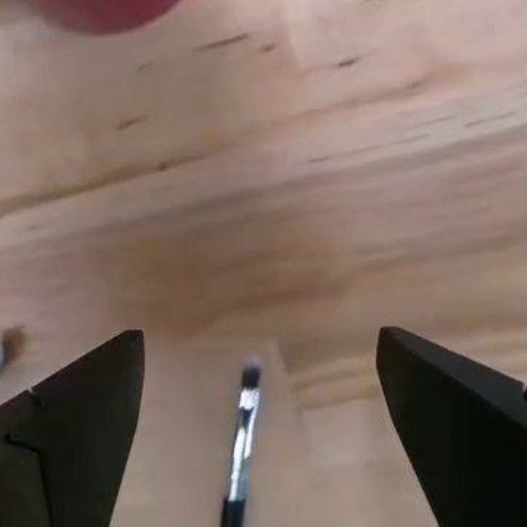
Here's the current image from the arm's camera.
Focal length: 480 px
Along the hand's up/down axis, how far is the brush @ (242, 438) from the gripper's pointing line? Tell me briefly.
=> Roughly 3.6 centimetres down.
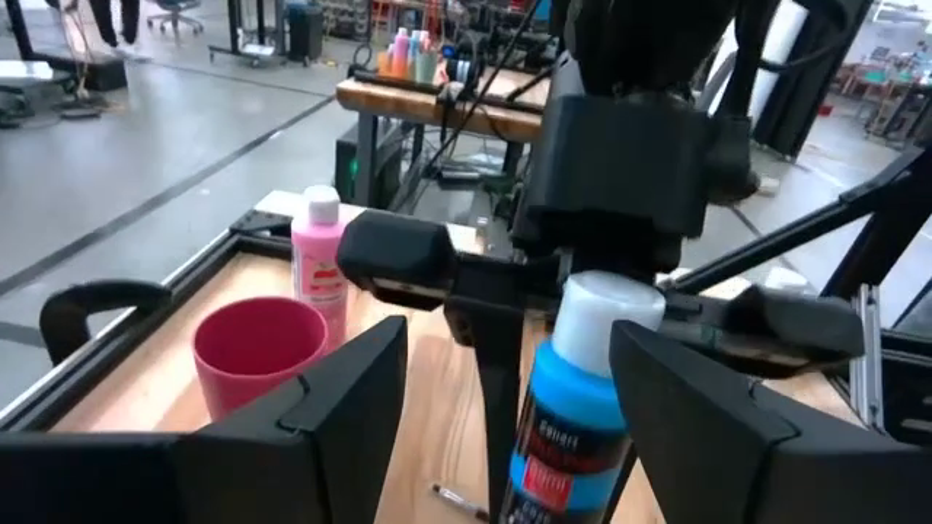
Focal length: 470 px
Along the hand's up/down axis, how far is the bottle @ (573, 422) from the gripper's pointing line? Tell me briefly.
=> Roughly 3.1 centimetres down.
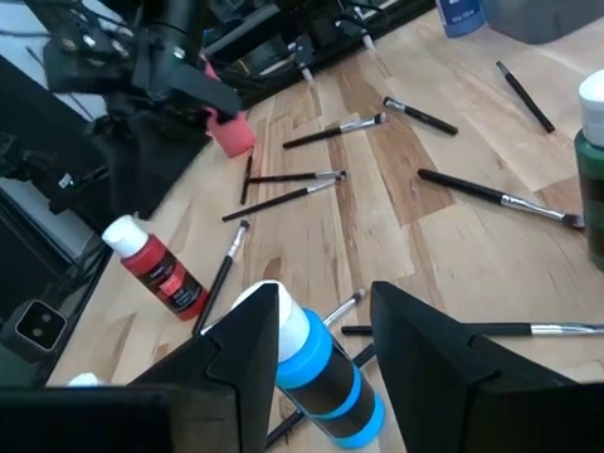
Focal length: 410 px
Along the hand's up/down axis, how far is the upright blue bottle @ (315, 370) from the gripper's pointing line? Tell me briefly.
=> Roughly 6.0 centimetres down.
